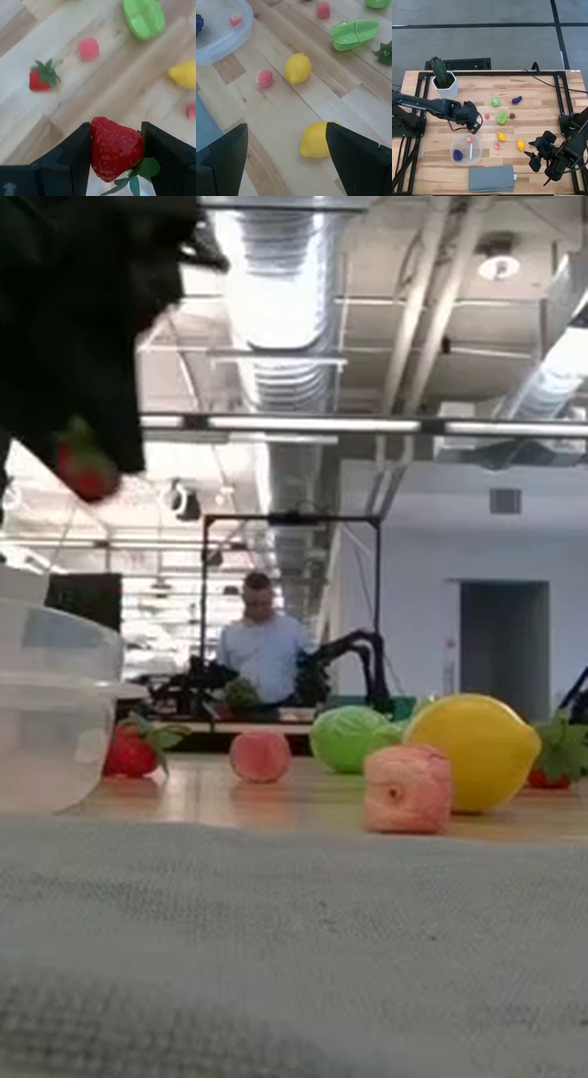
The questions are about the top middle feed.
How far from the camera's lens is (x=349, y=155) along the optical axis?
0.084 metres

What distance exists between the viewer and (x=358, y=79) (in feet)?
0.967

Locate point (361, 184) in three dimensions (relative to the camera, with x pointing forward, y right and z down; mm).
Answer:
(76, 27, 35)

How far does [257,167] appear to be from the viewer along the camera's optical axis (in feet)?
0.796

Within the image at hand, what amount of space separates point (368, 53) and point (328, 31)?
85 mm

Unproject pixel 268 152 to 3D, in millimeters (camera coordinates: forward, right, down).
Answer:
(251, -37, 78)

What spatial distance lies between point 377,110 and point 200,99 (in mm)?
285

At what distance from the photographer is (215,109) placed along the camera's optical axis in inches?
11.43

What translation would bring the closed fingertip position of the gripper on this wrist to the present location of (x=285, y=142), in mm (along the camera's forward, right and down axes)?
(147, -9, 45)

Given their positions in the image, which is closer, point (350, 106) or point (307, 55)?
point (350, 106)

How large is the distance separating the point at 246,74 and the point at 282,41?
9.6cm

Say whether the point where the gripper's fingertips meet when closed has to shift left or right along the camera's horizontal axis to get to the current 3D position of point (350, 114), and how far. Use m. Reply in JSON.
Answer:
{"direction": "right", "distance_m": 0.084}

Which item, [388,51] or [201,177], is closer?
[201,177]

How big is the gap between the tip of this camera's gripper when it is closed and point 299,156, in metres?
0.151

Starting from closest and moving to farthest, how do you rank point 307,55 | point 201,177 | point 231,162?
point 201,177 → point 231,162 → point 307,55

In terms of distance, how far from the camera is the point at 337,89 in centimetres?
28.9

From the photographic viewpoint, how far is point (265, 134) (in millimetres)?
264

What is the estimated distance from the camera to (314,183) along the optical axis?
23.0 cm

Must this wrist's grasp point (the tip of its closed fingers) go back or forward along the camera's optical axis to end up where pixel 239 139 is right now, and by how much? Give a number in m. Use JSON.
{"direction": "back", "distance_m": 0.028}

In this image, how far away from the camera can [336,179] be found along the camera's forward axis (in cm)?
23.1

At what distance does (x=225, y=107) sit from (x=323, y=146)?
172mm

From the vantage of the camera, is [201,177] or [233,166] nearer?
[201,177]

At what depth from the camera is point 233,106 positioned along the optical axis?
0.952ft

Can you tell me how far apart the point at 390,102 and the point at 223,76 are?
278 millimetres

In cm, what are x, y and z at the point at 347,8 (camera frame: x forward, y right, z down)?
(37.1, 10.5, -18.0)

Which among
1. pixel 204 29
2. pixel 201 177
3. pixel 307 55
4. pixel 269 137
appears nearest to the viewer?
pixel 201 177

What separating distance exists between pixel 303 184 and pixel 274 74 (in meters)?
0.180
